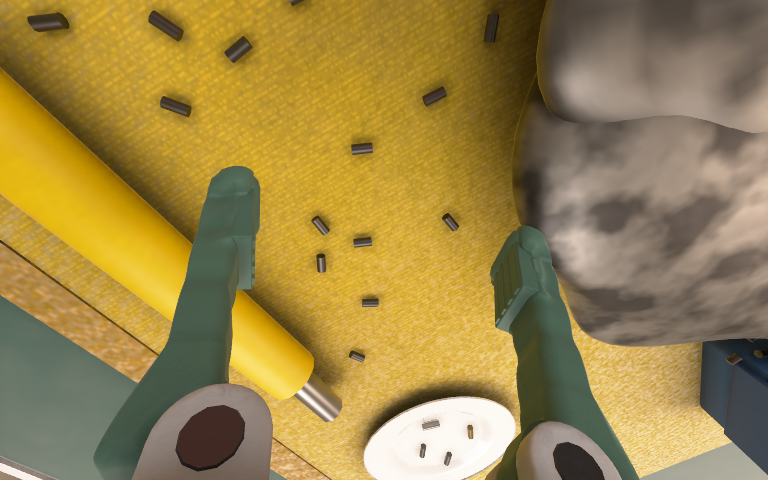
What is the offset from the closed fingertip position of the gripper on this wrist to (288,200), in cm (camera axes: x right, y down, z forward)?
(-5.5, -1.7, 4.7)

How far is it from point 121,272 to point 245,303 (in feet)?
0.199

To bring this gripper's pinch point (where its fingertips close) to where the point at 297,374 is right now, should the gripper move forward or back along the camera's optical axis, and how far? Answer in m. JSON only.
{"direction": "forward", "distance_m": 0.071}

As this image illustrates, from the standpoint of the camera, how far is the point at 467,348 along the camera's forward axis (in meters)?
0.264

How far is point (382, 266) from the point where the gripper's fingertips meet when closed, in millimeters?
81

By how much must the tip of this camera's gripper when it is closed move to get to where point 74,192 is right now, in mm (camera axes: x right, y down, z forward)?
(-131, -14, -1)

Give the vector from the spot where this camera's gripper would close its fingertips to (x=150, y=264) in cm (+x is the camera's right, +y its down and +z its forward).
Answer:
(-11.3, 1.7, 1.8)

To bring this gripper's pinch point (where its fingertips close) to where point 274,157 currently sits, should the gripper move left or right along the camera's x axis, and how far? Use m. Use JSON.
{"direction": "left", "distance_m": 0.059}

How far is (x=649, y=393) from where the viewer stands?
0.338m

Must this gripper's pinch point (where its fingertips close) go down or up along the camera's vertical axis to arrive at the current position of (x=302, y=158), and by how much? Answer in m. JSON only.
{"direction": "up", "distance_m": 0.038}

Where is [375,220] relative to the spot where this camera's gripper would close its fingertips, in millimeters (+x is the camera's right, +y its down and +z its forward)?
(-6, -6, 61)

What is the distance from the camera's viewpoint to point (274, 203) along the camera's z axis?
182 mm

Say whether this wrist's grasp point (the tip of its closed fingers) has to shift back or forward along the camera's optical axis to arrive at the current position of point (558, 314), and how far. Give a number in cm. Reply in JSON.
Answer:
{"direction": "back", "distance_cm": 3.7}

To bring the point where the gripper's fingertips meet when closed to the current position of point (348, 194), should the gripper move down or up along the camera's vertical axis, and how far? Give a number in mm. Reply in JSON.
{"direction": "up", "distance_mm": 21}

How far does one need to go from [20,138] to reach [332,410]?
22.5 centimetres

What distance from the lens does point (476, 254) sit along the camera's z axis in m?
0.219

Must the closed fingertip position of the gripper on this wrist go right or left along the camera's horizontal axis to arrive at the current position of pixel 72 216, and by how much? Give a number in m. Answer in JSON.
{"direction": "left", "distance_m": 0.133}

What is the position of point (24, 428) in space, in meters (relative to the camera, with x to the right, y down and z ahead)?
(-0.284, 0.149, 0.253)

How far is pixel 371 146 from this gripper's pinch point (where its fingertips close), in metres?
0.056
